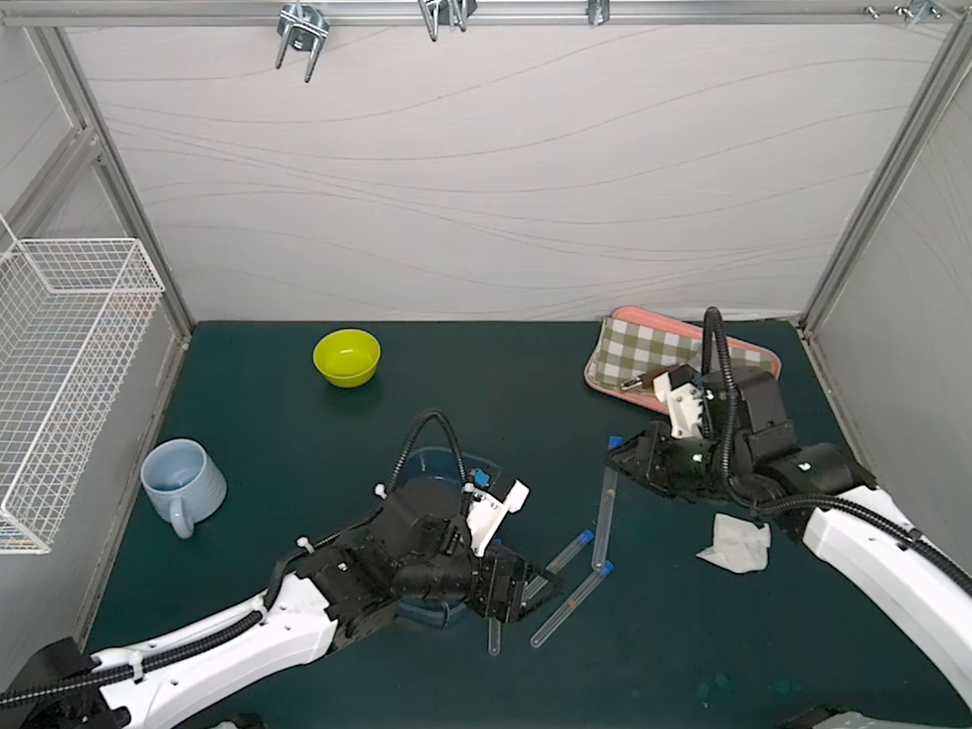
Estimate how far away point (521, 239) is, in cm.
115.4
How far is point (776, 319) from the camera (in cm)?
127.3
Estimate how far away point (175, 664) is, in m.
0.466
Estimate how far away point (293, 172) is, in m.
1.040
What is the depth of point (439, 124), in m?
0.960
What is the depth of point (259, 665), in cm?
51.3
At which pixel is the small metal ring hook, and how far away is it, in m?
(598, 8), 0.794 m
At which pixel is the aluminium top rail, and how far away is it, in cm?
(10, 8), 78.8 cm
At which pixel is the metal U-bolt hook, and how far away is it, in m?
(302, 25), 0.808 m
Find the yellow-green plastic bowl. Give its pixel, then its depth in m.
(345, 357), 1.146 m
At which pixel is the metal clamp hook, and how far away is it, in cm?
(443, 0), 78.4 cm
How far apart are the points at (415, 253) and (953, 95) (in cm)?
81.9
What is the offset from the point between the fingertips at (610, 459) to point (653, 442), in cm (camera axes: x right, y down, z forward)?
2.4, -3.0, -10.5
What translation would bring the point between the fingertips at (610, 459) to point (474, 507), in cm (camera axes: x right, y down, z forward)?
-16.5, 3.9, -10.2
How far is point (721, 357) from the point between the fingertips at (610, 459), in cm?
23.3
